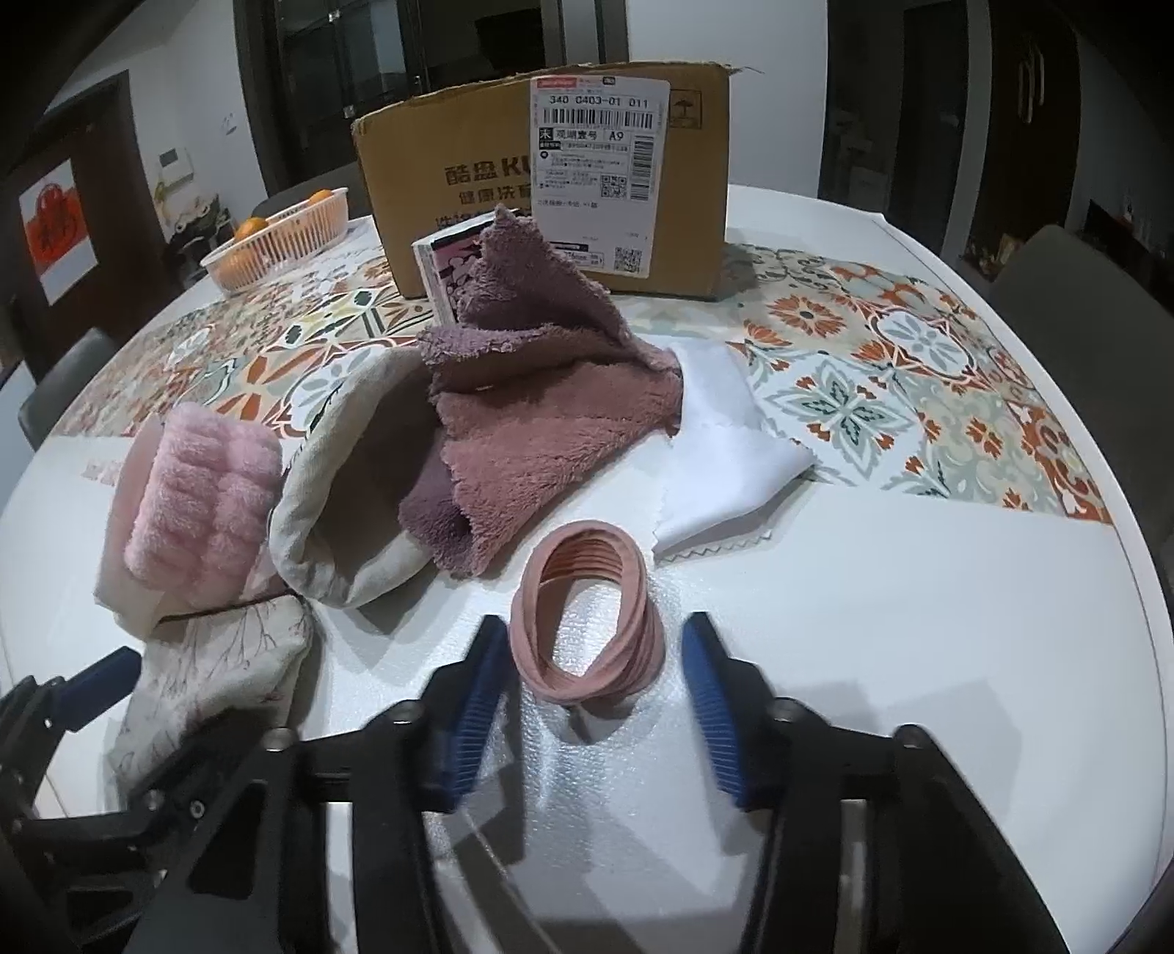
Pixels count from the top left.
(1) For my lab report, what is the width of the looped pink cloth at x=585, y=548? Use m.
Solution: 0.037 m.
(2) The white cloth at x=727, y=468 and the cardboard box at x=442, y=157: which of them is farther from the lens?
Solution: The cardboard box.
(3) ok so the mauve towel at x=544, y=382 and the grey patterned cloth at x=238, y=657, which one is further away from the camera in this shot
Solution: The mauve towel.
